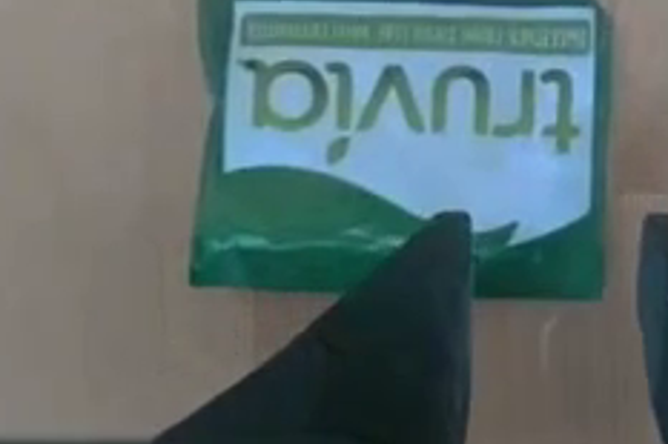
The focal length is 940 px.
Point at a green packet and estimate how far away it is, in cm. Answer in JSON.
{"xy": [411, 98], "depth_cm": 11.8}
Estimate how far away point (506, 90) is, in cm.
11.9
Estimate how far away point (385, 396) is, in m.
0.062
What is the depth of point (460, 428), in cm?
8.4
